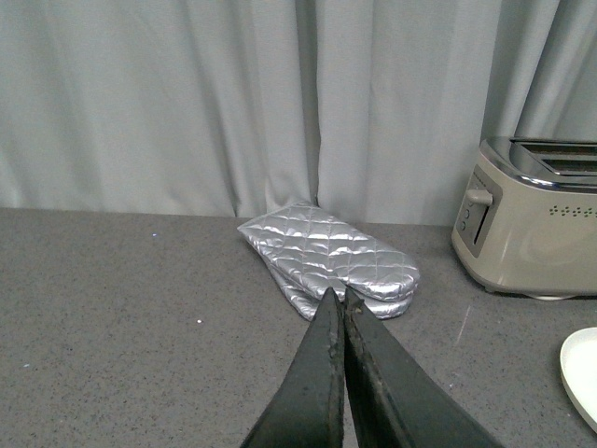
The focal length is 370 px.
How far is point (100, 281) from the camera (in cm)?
52.7
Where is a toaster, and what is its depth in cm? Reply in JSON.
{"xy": [525, 229], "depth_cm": 45.8}
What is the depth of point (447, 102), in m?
0.560
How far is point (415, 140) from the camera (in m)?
0.600
